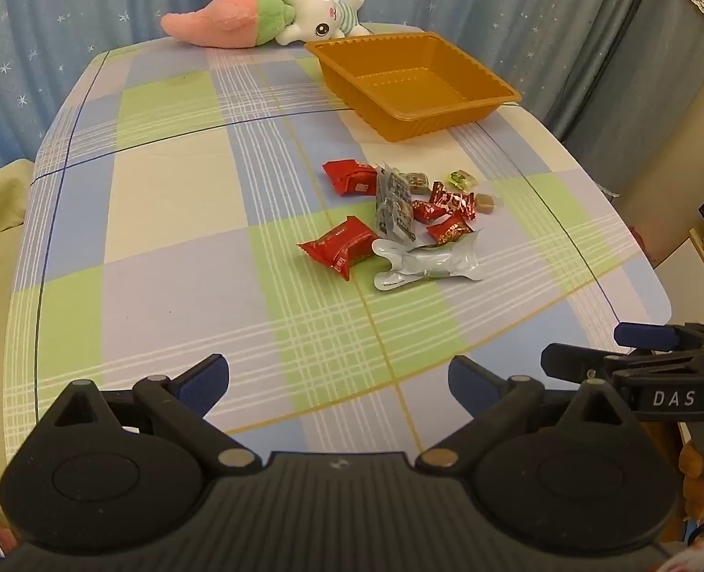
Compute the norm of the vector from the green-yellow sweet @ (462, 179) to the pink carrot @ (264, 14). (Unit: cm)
43.3 centimetres
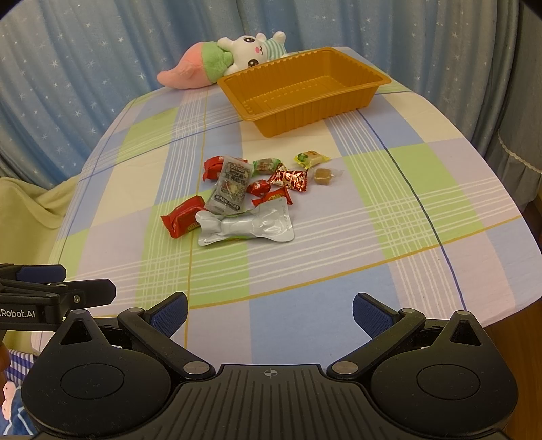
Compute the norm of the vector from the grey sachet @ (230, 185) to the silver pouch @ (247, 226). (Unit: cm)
6.6 centimetres
